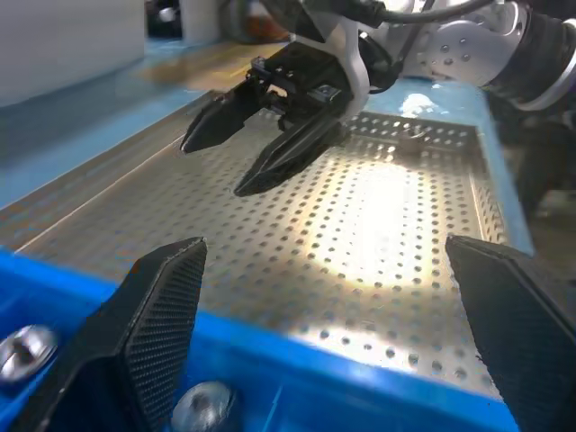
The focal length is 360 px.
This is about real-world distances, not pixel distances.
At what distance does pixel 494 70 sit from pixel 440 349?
0.203 meters

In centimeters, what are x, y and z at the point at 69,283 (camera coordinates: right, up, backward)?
(-12.6, -3.7, -20.5)

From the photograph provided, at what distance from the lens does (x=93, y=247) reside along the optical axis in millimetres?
311

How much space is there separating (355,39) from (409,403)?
0.636ft

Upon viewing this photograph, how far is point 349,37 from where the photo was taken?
0.199 metres

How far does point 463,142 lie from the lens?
1.545ft

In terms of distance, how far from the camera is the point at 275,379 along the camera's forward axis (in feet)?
0.584

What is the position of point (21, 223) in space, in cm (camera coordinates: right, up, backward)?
(-23.4, -0.2, -30.9)

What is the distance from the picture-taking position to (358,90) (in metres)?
0.214

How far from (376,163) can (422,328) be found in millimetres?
252

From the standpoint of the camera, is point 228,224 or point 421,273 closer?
point 421,273

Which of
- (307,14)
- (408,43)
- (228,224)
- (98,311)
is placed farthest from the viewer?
(228,224)

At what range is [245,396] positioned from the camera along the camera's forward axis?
0.190 meters

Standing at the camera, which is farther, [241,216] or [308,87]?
[241,216]

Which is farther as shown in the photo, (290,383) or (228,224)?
(228,224)

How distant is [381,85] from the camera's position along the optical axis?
0.257 metres

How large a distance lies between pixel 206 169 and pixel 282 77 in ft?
0.731

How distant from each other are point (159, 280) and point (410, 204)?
335 millimetres

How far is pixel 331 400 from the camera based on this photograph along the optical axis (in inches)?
6.71

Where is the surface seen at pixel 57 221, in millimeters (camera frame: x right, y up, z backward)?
(-221, -1, -338)

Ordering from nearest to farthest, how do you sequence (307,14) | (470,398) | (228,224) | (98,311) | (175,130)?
(98,311), (470,398), (307,14), (228,224), (175,130)

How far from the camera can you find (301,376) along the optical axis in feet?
0.560

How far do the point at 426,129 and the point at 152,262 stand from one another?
1.602 ft
